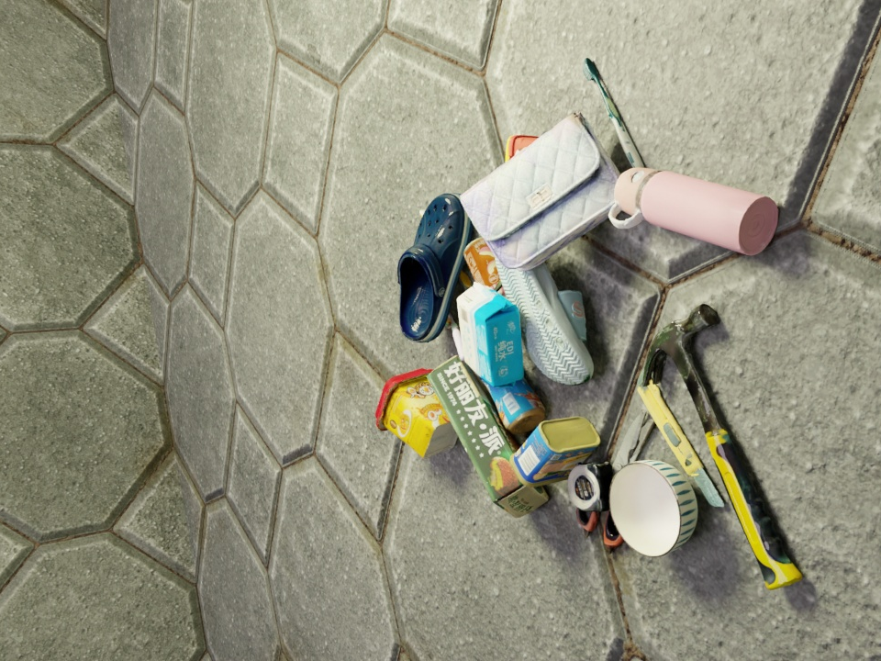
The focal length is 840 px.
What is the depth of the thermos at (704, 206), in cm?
96.5
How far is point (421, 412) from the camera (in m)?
1.38
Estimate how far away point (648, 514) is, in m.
1.00
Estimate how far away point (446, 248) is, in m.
1.42
